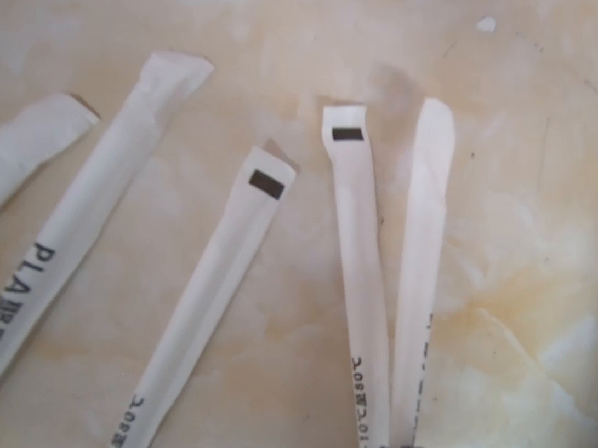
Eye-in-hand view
The spot at 56,431 has a depth from the camera of 12.1 centimeters.
Looking through the camera, the spot at 0,264 is about 12.8 centimeters away.
The direct distance between the spot at 0,264 and the spot at 473,389 works out to 14.5 centimeters.
From the viewpoint of this photo, the spot at 473,389 is 10.9 centimeters away.
